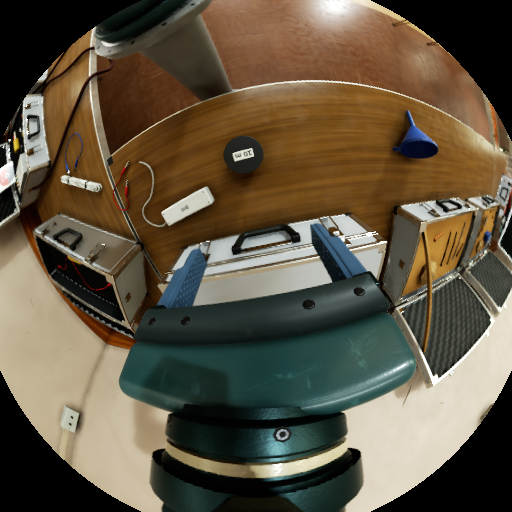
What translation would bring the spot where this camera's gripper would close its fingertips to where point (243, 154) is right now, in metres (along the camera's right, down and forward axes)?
(-0.022, -0.170, 0.109)

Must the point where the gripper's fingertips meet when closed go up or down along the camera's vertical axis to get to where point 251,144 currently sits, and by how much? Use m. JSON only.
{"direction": "up", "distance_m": 0.186}

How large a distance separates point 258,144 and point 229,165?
0.065 meters

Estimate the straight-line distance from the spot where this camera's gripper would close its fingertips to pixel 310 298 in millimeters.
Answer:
98

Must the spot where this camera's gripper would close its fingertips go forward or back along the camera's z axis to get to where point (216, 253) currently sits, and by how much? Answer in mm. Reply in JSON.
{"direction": "forward", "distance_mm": 200}

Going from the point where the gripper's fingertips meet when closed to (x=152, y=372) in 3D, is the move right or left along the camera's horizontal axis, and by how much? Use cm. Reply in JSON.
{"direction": "left", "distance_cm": 3.7}

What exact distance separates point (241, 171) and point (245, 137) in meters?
0.065

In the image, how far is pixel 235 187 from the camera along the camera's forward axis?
0.350 metres

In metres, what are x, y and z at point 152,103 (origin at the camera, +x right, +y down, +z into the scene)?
(-0.680, -1.001, 0.630)

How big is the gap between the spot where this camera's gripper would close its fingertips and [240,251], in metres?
0.172

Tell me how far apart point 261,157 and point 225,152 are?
2.56 inches

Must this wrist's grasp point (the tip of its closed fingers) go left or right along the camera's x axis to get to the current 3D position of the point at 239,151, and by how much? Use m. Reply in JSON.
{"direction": "left", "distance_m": 0.029}

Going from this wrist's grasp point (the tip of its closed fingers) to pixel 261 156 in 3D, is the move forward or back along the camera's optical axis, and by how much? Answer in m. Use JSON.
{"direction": "forward", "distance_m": 0.112}

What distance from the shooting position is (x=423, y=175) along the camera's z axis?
0.950 feet

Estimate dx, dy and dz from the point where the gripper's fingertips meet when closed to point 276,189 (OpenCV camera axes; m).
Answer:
(0.046, -0.138, 0.200)

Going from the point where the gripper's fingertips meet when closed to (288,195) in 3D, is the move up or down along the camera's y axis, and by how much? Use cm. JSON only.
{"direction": "up", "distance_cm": 12.7}

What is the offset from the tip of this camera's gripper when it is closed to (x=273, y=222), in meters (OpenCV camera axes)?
(0.042, -0.070, 0.244)

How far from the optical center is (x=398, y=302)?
0.410 metres

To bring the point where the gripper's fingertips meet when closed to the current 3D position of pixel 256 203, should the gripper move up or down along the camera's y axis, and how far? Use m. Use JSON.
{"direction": "up", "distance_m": 0.109}

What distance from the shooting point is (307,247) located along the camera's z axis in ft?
0.952
